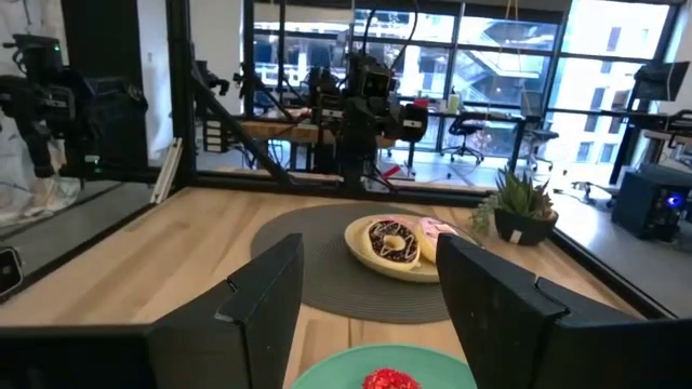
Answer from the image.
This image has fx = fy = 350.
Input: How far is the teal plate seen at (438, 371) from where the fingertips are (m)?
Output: 0.245 metres, roughly.
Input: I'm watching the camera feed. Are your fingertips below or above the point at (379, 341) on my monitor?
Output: In the photo, the fingertips are above the point at (379, 341).
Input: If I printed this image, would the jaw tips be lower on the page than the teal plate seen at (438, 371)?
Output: No.
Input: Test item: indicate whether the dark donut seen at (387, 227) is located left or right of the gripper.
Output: Right.
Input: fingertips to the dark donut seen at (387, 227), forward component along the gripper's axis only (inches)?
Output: 13.7 inches in the pointing direction.
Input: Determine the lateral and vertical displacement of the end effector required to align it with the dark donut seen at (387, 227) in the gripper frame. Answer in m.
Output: Move the gripper 0.050 metres right and 0.163 metres down.
